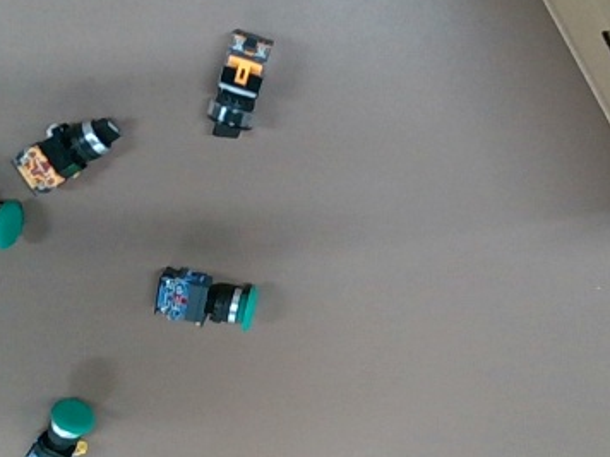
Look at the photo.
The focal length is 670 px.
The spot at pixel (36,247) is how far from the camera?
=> ~54.4 cm
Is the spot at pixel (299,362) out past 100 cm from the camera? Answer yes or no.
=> no
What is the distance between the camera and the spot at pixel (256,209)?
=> ~53.4 cm
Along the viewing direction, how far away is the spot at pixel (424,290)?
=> ~55.5 cm
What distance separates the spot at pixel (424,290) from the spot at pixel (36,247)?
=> ~32.2 cm
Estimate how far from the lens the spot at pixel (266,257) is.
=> ~54.7 cm
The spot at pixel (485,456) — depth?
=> ~60.7 cm
